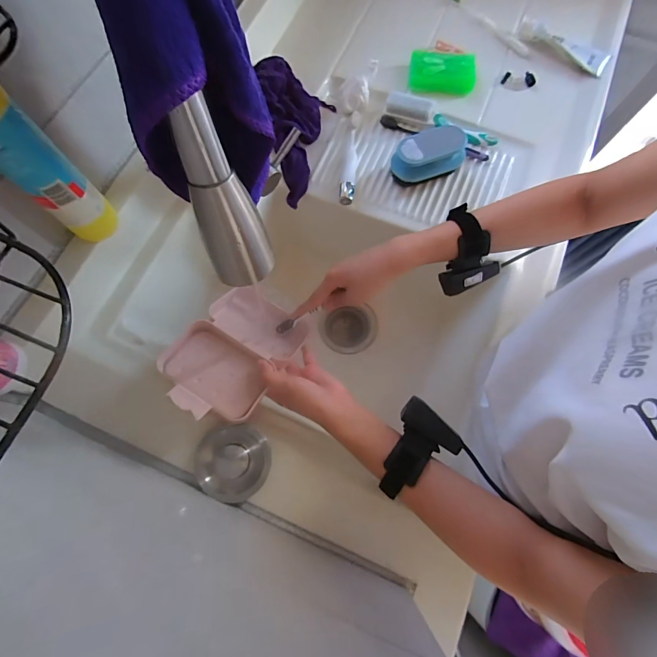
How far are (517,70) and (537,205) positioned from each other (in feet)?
1.267

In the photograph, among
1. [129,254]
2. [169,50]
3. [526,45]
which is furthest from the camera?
[526,45]

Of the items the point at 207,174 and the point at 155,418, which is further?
the point at 155,418

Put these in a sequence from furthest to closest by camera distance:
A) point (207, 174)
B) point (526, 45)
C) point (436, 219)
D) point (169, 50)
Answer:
1. point (526, 45)
2. point (436, 219)
3. point (207, 174)
4. point (169, 50)

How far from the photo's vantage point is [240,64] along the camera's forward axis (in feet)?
0.611

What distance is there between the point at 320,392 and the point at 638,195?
370 mm

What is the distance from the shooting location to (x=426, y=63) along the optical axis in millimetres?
596

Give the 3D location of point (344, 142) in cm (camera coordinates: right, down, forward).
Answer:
(2.6, -30.6, 59.4)

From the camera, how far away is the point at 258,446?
17.05 inches

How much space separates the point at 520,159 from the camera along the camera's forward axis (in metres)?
0.585

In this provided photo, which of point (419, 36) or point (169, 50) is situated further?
point (419, 36)

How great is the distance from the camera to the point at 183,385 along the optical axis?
41.3cm

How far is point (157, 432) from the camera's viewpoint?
44.2cm

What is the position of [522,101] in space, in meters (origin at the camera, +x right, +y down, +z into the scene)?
(0.329, -0.384, 0.610)

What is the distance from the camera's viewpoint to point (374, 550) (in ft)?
1.302

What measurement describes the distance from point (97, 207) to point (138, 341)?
0.171 m

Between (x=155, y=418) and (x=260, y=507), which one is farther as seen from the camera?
(x=155, y=418)

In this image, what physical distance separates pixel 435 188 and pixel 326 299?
0.261 meters

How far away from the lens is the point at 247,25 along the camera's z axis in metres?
0.586

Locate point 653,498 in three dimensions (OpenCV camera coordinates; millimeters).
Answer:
(160, 84, 178)

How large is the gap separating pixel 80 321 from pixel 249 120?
15.35 inches

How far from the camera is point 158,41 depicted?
6.07 inches

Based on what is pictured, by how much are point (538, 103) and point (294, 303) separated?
0.545m
